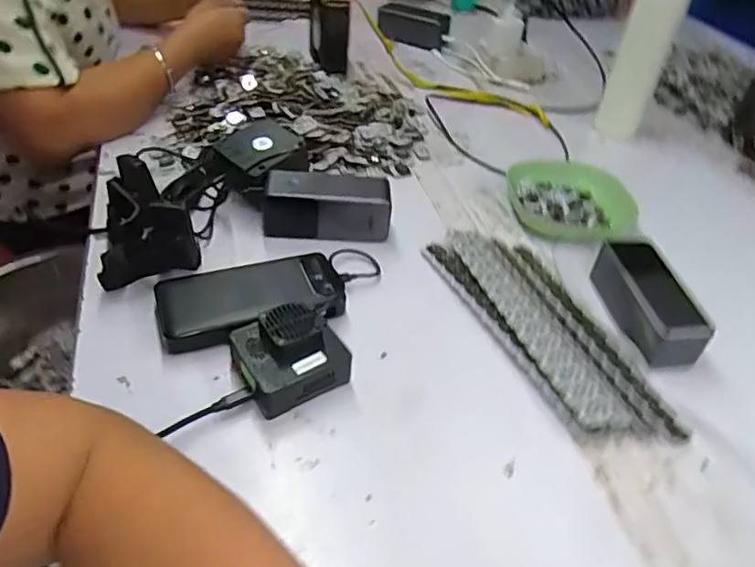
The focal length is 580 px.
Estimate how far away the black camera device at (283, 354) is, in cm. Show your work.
Edge pixels: (240, 378), (335, 333)
Real span ≈ 8.4 cm
Span in pixels = √((335 - 240)² + (378 - 333)²) = 105 px
Distance = focal length · real span / span in pixels = 580 · 8.4 / 105 = 46.4 cm
